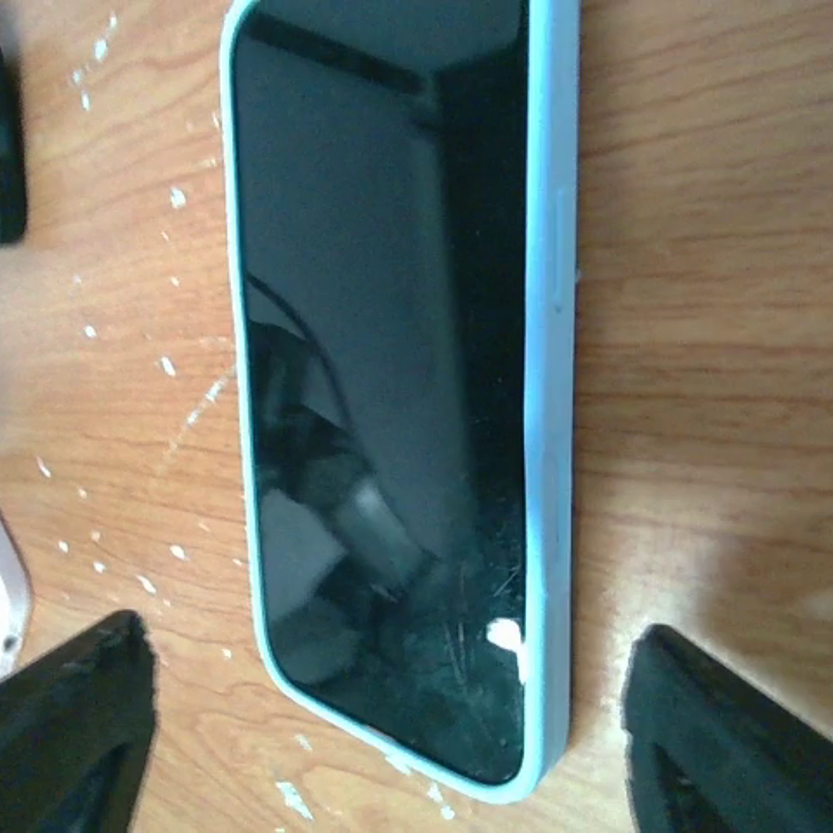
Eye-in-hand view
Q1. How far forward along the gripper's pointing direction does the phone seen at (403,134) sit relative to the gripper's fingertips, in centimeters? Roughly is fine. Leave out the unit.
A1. 5

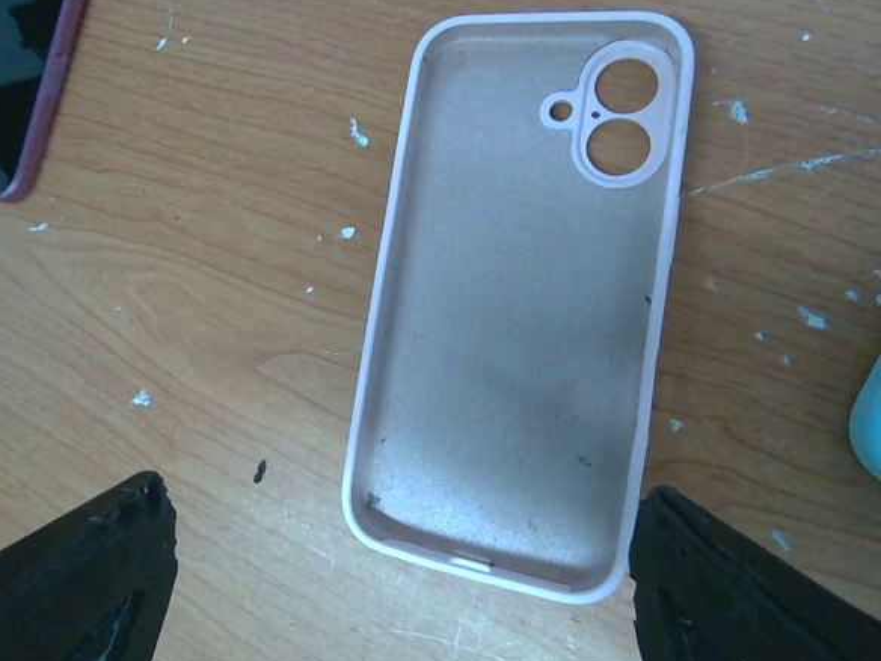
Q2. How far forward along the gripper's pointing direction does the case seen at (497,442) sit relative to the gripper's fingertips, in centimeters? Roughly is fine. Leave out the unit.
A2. 6

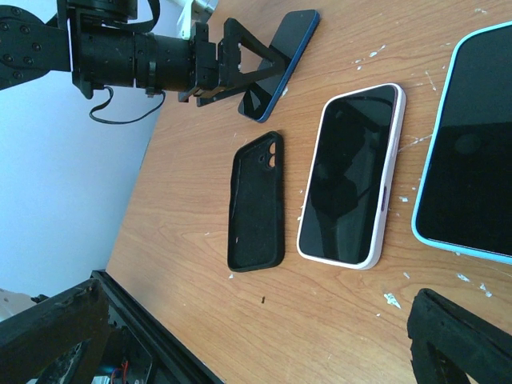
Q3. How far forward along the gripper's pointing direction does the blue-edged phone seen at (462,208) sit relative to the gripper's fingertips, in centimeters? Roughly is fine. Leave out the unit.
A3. 9

